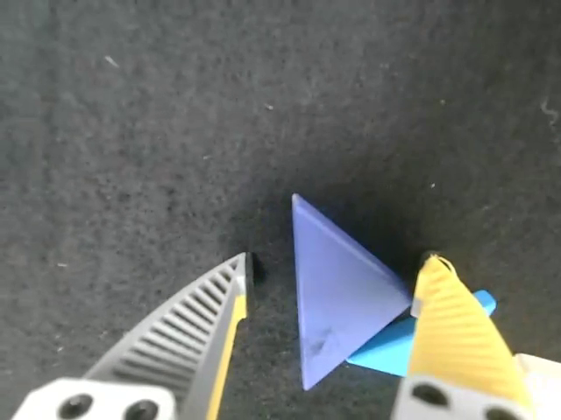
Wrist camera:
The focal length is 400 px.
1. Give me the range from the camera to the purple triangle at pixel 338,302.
~11.6 centimeters.
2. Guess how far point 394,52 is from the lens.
~9.1 centimeters.
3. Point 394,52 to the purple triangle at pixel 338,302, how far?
~6.8 centimeters.
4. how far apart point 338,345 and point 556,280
~6.6 centimeters.
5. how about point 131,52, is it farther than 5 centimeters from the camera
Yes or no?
Yes.
